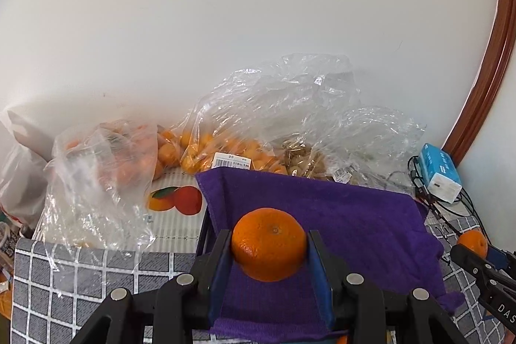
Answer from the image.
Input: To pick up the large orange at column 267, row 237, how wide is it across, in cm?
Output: Probably around 3.6 cm.
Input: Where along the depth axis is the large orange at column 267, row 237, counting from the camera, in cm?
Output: Its depth is about 10.2 cm.
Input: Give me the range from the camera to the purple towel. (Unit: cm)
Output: Around 31.9 cm.
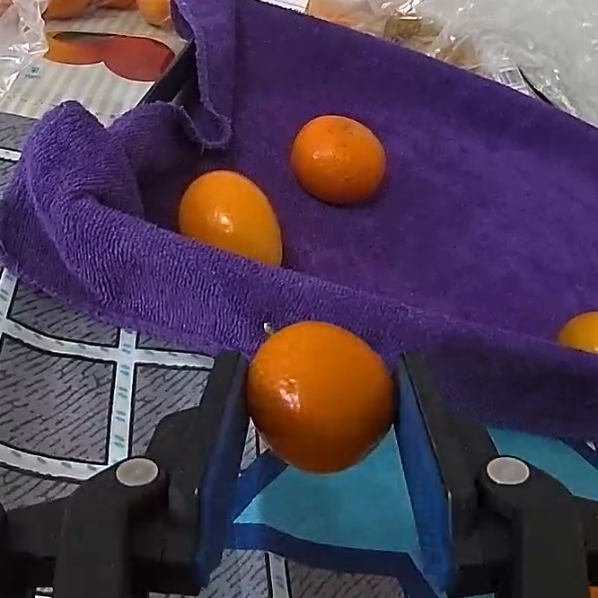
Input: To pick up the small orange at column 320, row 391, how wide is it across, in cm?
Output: Probably around 3.0 cm.
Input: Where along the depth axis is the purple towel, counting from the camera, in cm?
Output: Its depth is about 25.5 cm.
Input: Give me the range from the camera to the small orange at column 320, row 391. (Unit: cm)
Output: Around 10.3 cm.
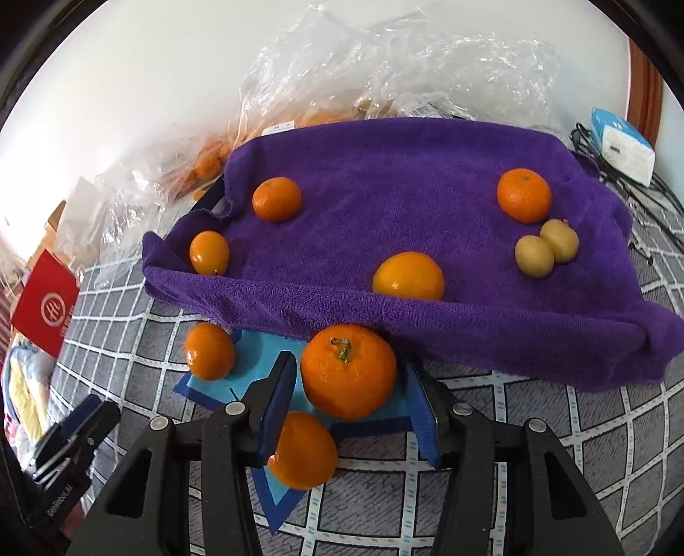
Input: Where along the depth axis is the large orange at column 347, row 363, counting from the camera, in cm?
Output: Its depth is about 9.6 cm.
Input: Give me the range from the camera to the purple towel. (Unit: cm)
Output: Around 19.7 cm.
